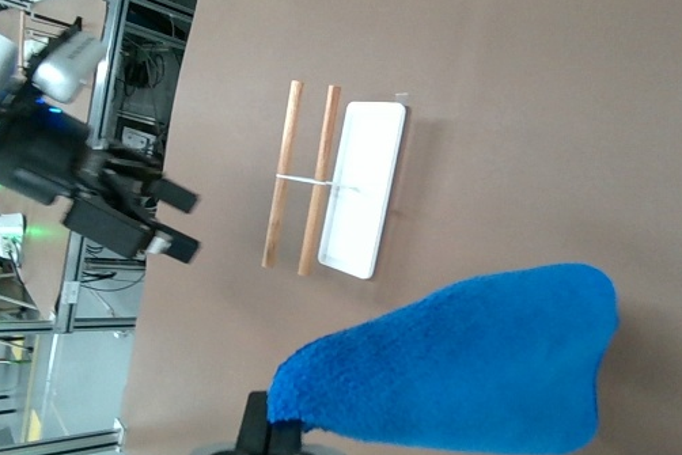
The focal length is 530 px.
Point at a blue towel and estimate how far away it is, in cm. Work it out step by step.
Position in the image: (487, 366)
Opposite edges: (442, 288), (442, 448)
Span in pixels = 448 - 288 = 160 px
Actual span ≈ 5.6 cm
Distance from the camera = focal length · actual span / span in pixels = 530 · 5.6 / 160 = 18.6 cm
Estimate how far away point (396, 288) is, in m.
0.683
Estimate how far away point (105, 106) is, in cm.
171.1
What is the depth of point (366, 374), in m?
0.155
